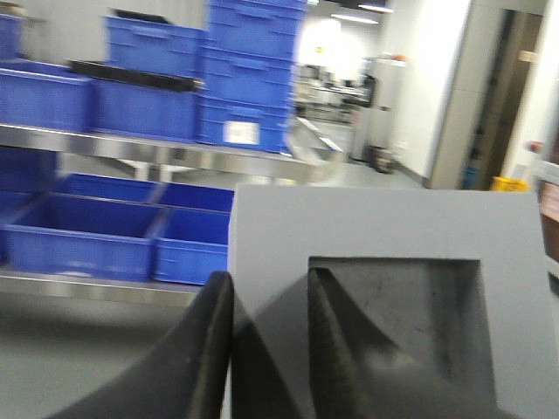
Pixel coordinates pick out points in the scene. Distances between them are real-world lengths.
Prompt: How long would a straight line from point column 156, row 26 to point column 194, row 223 be?
Response: 0.75 m

Prompt: Identify whichever of point column 79, row 179 and point column 404, row 235 lies farther from the camera.
Response: Point column 79, row 179

Prompt: For my depth test, please say which of point column 156, row 26 and point column 194, row 223 is the farther object.
Response: Point column 194, row 223

Prompt: Estimate how far from the lens point column 247, row 72 is.
Response: 1.41 m

